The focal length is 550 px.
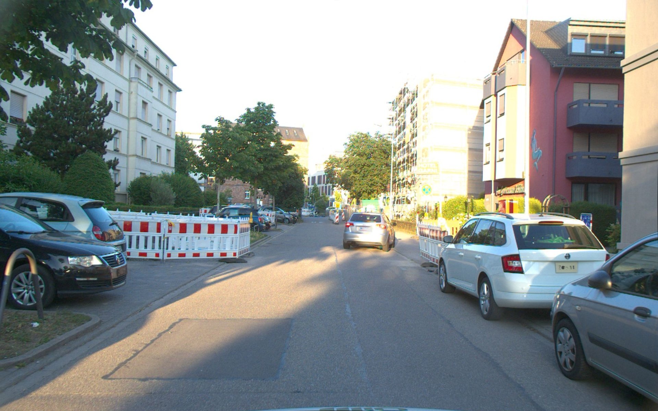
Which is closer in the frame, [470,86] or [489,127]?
[489,127]

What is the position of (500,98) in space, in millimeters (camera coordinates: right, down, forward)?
(10932, -6507, 36364)

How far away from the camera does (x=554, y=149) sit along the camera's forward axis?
32.0 m

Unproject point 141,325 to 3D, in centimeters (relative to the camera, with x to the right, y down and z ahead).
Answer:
(-240, 147, 689)

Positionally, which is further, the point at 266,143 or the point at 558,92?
the point at 266,143

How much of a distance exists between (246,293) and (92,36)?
4.53m

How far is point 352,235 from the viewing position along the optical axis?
66.9 feet

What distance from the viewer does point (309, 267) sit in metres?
13.7

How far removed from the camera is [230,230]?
594 inches

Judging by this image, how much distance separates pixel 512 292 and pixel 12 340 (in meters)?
5.90

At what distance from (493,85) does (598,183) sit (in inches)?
377

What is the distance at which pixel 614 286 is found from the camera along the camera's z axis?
15.0 ft

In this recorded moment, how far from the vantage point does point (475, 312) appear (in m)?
8.42

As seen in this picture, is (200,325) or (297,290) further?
(297,290)

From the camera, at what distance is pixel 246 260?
15.3 m

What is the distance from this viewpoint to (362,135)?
6753cm

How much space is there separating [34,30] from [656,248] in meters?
6.48

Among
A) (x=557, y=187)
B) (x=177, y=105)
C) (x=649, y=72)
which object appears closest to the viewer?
(x=649, y=72)

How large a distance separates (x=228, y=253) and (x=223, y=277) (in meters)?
3.49

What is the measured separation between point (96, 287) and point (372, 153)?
191 feet

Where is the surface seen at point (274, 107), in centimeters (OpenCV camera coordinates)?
(-417, -624, 3836)

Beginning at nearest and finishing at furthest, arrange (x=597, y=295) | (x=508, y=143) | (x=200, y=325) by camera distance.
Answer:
(x=597, y=295)
(x=200, y=325)
(x=508, y=143)

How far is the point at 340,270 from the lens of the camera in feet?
43.5
